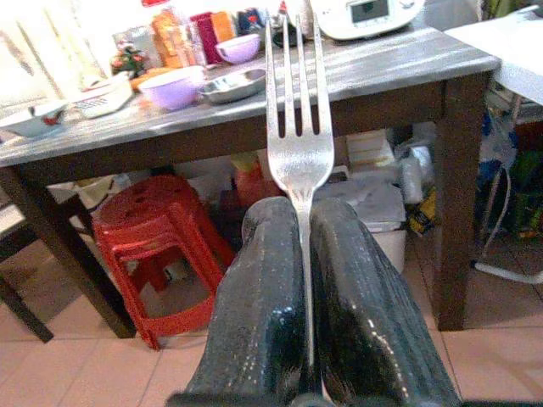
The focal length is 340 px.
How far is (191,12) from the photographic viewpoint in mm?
1190

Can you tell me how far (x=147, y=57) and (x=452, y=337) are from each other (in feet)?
4.230

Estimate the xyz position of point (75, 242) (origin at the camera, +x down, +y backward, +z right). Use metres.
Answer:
(0.126, -0.987, -0.559)

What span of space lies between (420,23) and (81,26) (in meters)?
1.166

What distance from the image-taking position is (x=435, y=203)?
0.747 meters

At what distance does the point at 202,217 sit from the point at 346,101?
618 mm

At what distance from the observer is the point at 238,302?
0.061 meters

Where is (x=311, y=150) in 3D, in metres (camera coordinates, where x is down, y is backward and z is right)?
(-0.016, -0.116, 0.014)

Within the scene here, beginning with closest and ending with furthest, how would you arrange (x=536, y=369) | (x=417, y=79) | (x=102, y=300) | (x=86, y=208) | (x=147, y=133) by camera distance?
(x=417, y=79)
(x=147, y=133)
(x=536, y=369)
(x=102, y=300)
(x=86, y=208)

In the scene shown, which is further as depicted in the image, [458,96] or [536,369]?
[536,369]

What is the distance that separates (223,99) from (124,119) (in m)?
0.286

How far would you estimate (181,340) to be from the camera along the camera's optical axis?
1.124m

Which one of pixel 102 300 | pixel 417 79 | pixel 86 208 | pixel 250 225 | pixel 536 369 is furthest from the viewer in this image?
pixel 86 208

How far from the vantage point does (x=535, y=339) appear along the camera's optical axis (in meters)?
0.863

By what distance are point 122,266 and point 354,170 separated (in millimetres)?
804

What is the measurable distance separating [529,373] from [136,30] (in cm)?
151.7

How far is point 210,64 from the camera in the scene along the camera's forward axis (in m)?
1.160

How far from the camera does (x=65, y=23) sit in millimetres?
1234

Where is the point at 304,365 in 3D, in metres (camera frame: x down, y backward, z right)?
(0.033, -0.067, 0.007)

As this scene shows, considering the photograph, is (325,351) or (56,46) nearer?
(325,351)

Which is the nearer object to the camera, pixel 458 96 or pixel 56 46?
pixel 458 96

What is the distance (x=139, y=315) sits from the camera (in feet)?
3.408

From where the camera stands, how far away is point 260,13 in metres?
1.131
